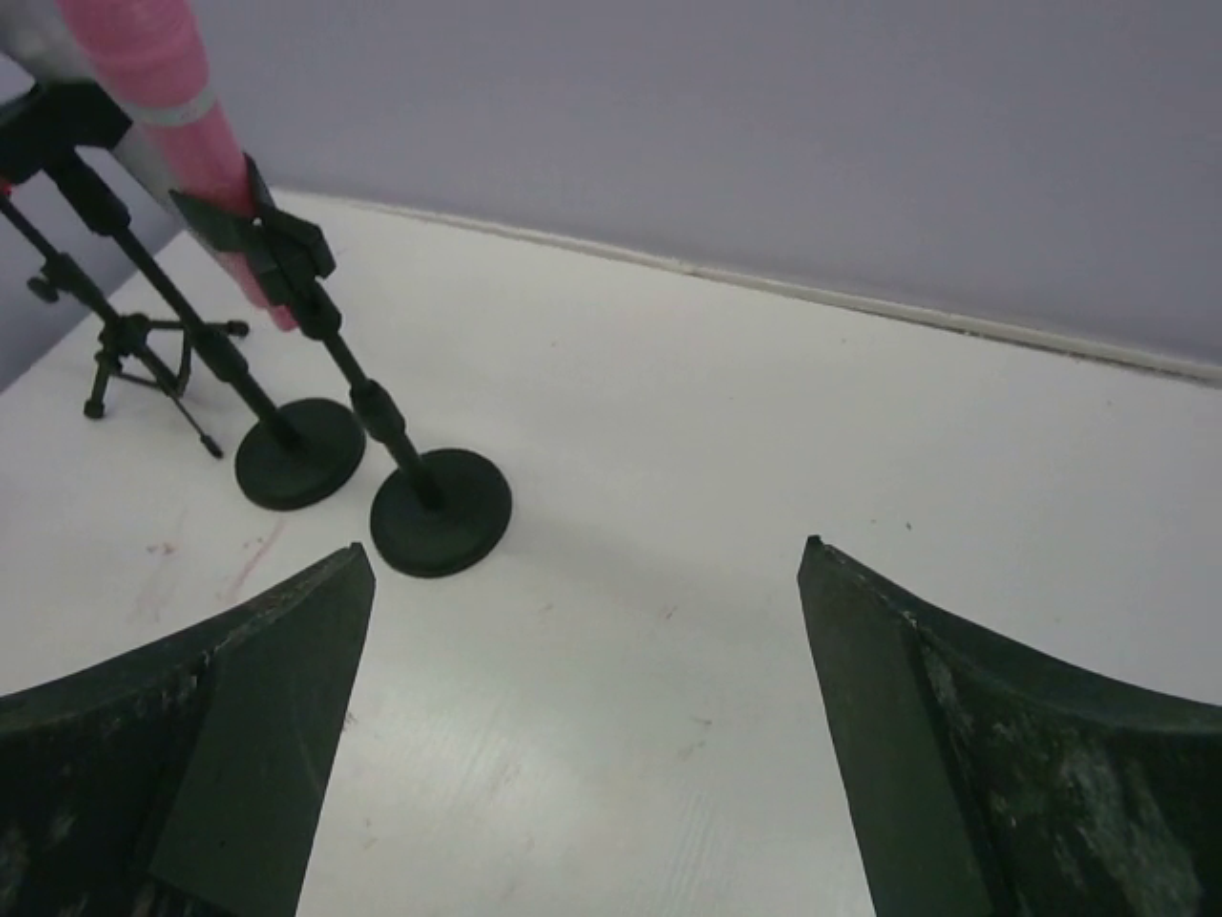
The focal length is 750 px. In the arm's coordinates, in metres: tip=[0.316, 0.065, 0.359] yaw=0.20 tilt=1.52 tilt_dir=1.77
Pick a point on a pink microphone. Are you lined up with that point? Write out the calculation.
Pink microphone: at (142, 46)
Where the gripper would land if lowered vertically: (691, 861)
Gap right in the image ≈ -0.174 m
Gap up in the image ≈ 0.229 m
Image right, in the arm's axes = (cos(yaw), sin(yaw)) = (cos(0.20), sin(0.20)) = (0.980, 0.199)
Image up, in the arm's axes = (-sin(yaw), cos(yaw)) = (-0.199, 0.980)
Move = gap right × image right + gap up × image up = -0.174 × (0.980, 0.199) + 0.229 × (-0.199, 0.980) = (-0.216, 0.190) m
Target = tip + move = (0.316, 0.065) + (-0.216, 0.190) = (0.100, 0.255) m
Distance to move = √((-0.216)² + 0.190²) = 0.288 m
Lined up (within 0.02 m)? 0.288 ≥ 0.02, so no
